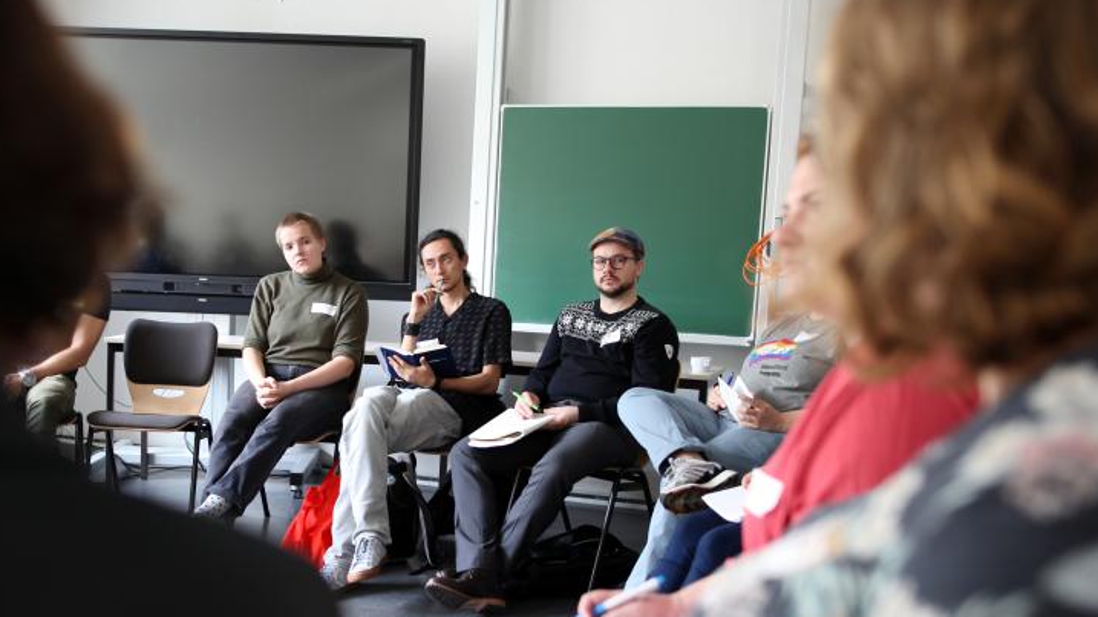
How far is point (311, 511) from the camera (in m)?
3.979
